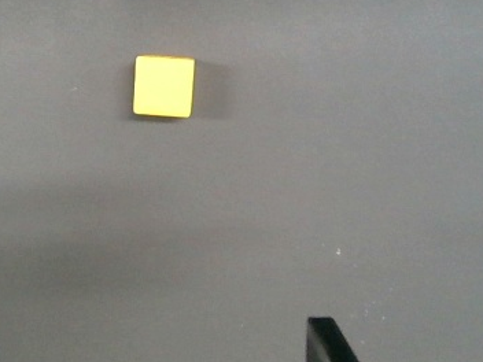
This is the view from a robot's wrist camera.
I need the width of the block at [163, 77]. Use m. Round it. Just about 0.05 m.
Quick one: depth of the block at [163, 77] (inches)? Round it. I'd estimate 18 in.
